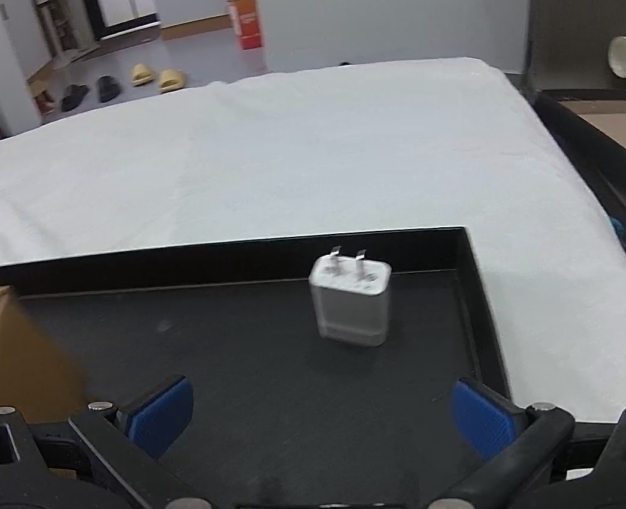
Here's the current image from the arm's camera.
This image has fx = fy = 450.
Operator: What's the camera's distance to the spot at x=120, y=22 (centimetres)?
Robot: Approximately 269.7 centimetres.
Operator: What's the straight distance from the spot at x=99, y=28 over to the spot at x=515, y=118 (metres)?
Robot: Approximately 3.282 metres.
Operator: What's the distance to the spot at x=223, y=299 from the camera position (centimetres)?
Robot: Approximately 26.7 centimetres.
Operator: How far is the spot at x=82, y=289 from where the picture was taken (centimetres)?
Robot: Approximately 28.5 centimetres.
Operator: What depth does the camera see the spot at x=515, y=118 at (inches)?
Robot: Approximately 15.3 inches.
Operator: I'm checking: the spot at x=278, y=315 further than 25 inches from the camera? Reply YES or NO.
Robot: NO.
